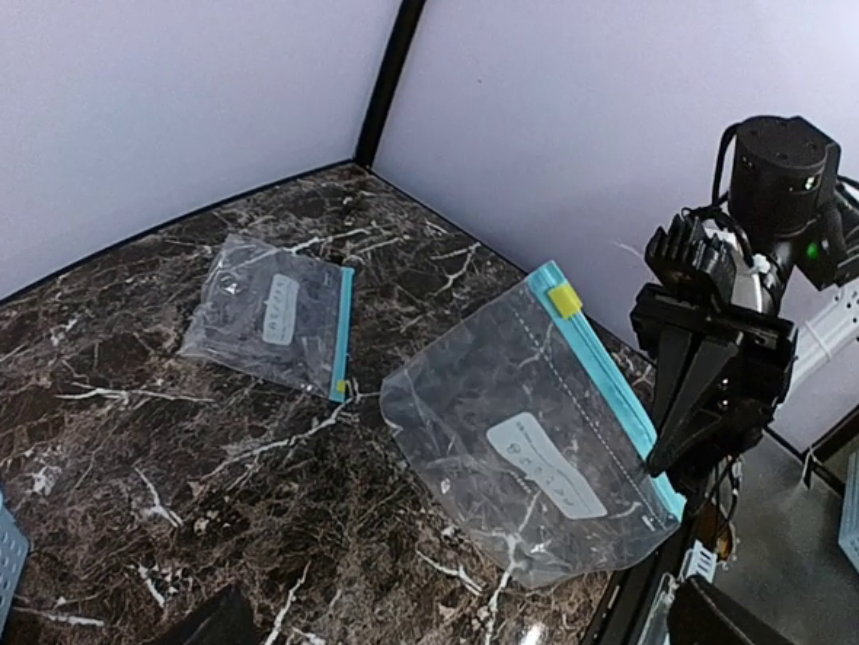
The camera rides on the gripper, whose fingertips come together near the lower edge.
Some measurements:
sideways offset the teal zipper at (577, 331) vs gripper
2.0 inches right.
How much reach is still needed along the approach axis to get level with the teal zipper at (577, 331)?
5.4 inches.
